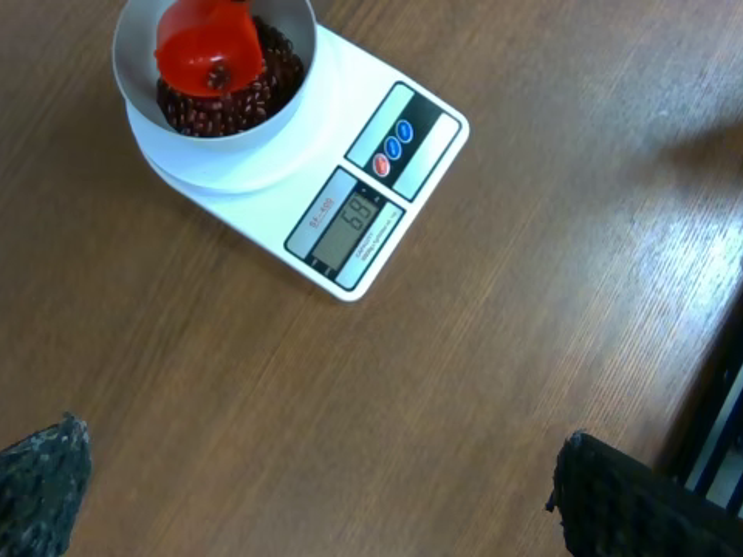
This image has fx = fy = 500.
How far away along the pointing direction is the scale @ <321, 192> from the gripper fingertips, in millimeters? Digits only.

258

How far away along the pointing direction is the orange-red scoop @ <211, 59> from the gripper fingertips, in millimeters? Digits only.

244

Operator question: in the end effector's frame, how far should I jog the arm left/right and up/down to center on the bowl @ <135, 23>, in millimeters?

left: 119 and up: 78

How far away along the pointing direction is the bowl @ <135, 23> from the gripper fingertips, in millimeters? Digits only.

269

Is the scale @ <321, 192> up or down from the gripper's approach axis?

down

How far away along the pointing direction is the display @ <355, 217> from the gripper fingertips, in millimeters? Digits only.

251

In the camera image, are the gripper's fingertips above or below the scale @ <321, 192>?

below

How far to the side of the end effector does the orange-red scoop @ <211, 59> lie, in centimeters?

left: 6.9

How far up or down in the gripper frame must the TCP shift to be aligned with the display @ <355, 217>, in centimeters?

down: 3.9

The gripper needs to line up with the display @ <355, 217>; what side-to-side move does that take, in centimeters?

right: 1.7

